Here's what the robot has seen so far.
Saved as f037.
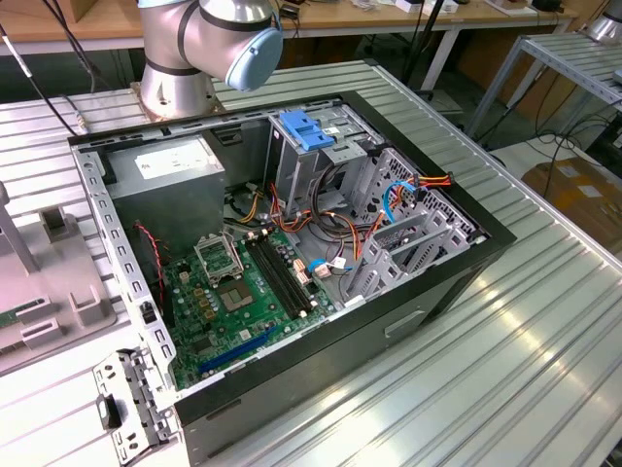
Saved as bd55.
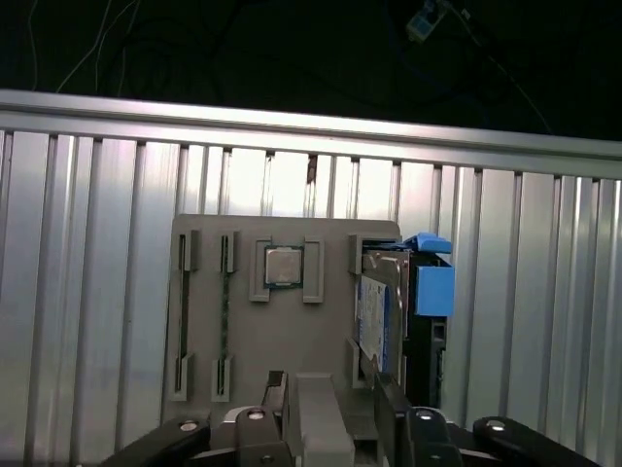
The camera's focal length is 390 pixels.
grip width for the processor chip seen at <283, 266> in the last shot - 0.03 m.
